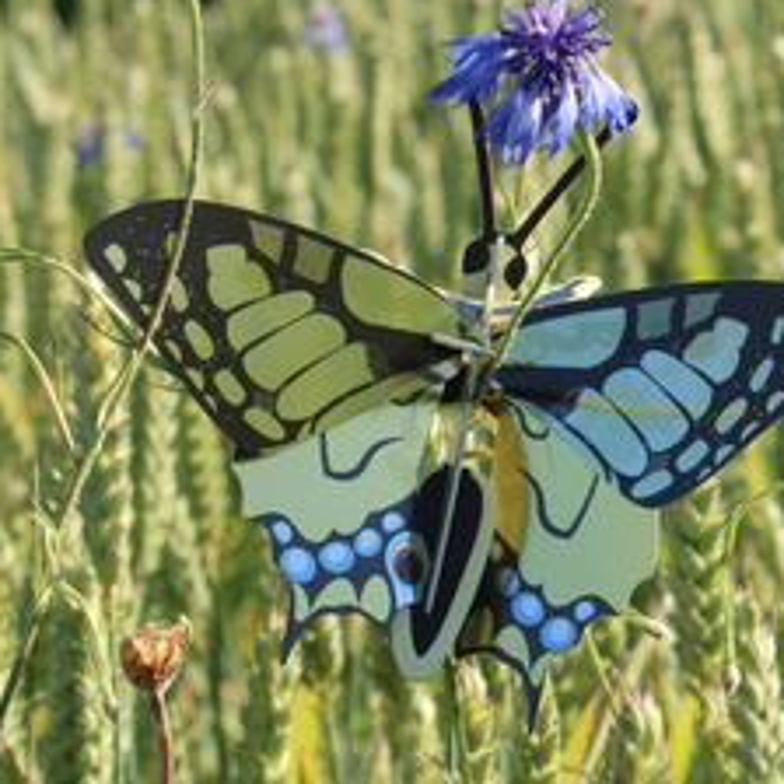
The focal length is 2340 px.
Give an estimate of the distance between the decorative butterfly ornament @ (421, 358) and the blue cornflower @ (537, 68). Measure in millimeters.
65
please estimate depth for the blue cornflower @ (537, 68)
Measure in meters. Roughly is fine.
0.43
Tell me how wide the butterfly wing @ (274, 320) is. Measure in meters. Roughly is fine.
0.04
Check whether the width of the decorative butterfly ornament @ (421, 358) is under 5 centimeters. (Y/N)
N.
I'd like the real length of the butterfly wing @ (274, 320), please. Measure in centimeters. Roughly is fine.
7
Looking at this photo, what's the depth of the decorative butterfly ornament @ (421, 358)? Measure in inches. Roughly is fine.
18
